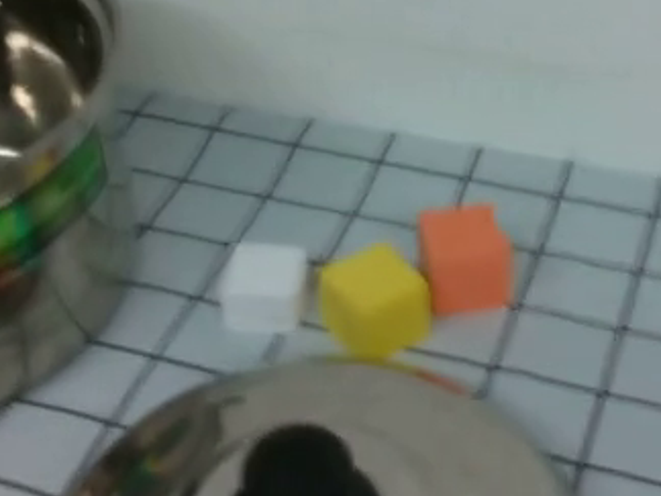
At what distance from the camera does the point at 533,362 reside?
0.56 metres

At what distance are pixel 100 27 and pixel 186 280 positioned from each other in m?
0.13

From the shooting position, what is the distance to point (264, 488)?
418 mm

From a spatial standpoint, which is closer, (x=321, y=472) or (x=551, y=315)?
(x=321, y=472)

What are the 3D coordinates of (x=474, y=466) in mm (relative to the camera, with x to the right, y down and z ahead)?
(56, 84, 480)

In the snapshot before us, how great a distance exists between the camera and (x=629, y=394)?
1.792ft

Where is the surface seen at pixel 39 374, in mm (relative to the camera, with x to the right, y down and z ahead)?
(-128, 56, 556)

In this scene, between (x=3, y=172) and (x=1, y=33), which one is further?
(x=1, y=33)

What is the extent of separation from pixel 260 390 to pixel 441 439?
0.08 meters

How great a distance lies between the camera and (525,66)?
0.64 metres

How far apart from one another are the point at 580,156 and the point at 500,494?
251mm

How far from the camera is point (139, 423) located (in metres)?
0.51

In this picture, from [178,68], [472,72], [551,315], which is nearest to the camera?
[551,315]

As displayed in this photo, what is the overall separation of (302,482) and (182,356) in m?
0.17

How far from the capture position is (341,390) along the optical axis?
1.686ft

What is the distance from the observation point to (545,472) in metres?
0.49

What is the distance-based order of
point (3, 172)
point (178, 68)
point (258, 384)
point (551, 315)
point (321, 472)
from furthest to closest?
point (178, 68)
point (551, 315)
point (258, 384)
point (3, 172)
point (321, 472)

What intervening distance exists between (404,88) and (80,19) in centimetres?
18.2

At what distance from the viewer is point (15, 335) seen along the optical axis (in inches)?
20.88

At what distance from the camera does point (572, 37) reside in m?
0.62

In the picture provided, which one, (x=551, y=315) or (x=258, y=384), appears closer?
(x=258, y=384)

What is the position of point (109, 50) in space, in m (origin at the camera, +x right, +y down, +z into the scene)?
(-0.095, -0.086, 0.535)

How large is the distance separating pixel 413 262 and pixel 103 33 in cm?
18.7
